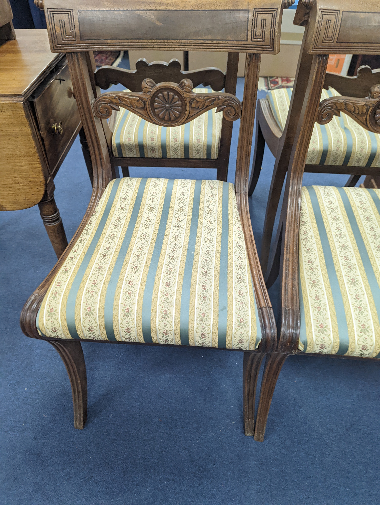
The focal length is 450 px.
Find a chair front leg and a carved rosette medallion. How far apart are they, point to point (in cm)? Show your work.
Chair front leg: pixel (267, 391), depth ≈ 106.0 cm
Carved rosette medallion: pixel (168, 103), depth ≈ 101.4 cm
Difference across the image ≈ 69.9 cm
Depth difference = 106.0 - 101.4 = 4.6 cm
Distance = √(difference across the image² + depth difference²) = √(69.9² + 4.6²) = 70.1 cm
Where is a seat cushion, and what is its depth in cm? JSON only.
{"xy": [157, 270], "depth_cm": 96.2}
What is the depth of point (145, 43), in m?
0.967
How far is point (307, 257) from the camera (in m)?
1.003
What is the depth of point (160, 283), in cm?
93.8
